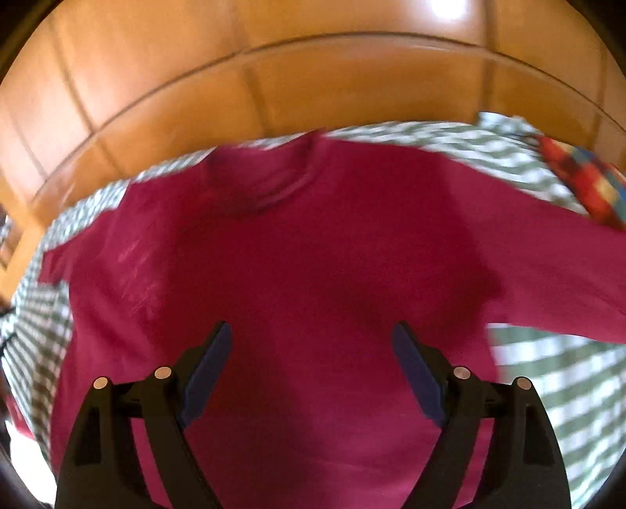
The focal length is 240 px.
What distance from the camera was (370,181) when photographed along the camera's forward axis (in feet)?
0.702

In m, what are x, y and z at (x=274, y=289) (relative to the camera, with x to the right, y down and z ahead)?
(-0.028, 0.019, 0.171)

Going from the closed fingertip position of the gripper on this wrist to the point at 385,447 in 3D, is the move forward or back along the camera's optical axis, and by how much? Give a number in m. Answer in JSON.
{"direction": "back", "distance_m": 0.026}

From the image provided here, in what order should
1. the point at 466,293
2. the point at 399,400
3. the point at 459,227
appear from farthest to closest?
the point at 459,227 > the point at 466,293 > the point at 399,400

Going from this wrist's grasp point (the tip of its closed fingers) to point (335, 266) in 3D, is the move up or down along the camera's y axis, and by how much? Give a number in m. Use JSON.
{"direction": "up", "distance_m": 0.034}

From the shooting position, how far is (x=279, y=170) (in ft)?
0.827

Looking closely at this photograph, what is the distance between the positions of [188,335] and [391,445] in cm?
15.9

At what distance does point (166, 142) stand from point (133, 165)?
0.124m

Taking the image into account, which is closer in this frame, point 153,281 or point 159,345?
point 159,345

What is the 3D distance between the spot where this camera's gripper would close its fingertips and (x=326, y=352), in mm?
22

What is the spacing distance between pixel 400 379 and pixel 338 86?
0.386 meters

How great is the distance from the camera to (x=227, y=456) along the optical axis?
0.358ft

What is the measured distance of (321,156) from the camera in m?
0.242

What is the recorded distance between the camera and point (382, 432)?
0.356 ft

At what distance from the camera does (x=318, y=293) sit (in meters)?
0.163

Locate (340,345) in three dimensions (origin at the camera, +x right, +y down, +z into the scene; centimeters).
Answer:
(1.6, 5.0, 14.1)

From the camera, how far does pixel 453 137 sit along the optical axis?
10.51 inches

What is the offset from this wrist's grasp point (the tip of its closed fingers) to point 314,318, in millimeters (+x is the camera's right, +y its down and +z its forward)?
(-1, -1, 25)

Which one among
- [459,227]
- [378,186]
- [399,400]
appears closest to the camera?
[399,400]

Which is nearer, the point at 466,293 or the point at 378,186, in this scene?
the point at 466,293

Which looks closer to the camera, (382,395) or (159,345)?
(382,395)

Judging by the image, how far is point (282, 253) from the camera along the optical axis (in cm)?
18.7

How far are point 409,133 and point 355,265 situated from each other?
23.5 centimetres

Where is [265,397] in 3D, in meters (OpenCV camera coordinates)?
(-0.030, 0.083, 0.131)

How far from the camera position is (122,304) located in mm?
189

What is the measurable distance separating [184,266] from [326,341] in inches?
5.76

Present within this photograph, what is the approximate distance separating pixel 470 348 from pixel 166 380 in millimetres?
163
